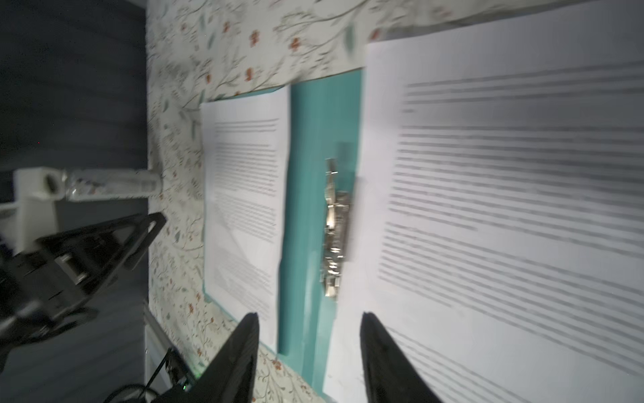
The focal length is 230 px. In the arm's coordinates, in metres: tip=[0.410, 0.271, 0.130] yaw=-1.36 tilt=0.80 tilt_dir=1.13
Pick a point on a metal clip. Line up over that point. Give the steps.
Metal clip: pixel (336, 197)
Going straight down, the gripper lands at: (396, 260)
Error right in the image: about -0.056 m
Error up in the image: about 0.047 m
Image right, in the arm's axes = (cos(yaw), sin(yaw)) = (cos(-1.36), sin(-1.36)) = (0.209, -0.978)
Image up, in the arm's axes = (-sin(yaw), cos(yaw)) = (0.978, 0.209)
Move = error right * image right + error up * image up = -0.056 * (0.209, -0.978) + 0.047 * (0.978, 0.209) = (0.034, 0.065) m
Goal = tip + move = (0.410, 0.271) + (0.034, 0.065) = (0.444, 0.336) m
Length of the move = sqrt(0.034^2 + 0.065^2) = 0.073 m
Lined up to begin with (within 0.02 m)? 0.073 >= 0.02, so no
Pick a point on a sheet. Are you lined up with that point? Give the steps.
Sheet: pixel (495, 265)
Going straight down, the gripper lands at: (396, 260)
Error right in the image: about 0.062 m
Error up in the image: about 0.008 m, after correcting for the viewing angle (in raw pixels, the point is below the landing spot)
Image right, in the arm's axes = (cos(yaw), sin(yaw)) = (cos(-1.36), sin(-1.36)) = (0.209, -0.978)
Image up, in the arm's axes = (-sin(yaw), cos(yaw)) = (0.978, 0.209)
Move = error right * image right + error up * image up = 0.062 * (0.209, -0.978) + 0.008 * (0.978, 0.209) = (0.021, -0.059) m
Goal = tip + move = (0.410, 0.271) + (0.021, -0.059) = (0.431, 0.212) m
Length of the move = sqrt(0.021^2 + (-0.059)^2) = 0.063 m
Lined up (within 0.02 m)? 0.063 >= 0.02, so no
